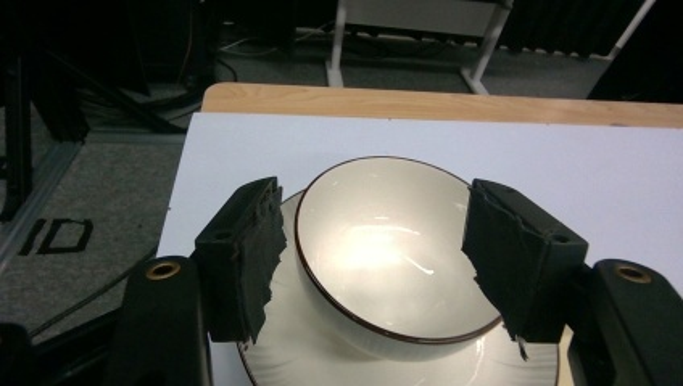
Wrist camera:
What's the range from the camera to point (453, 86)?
Depth: 1743 mm.
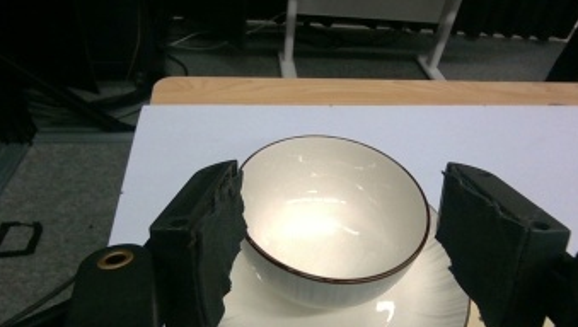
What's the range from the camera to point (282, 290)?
Depth: 190 mm.
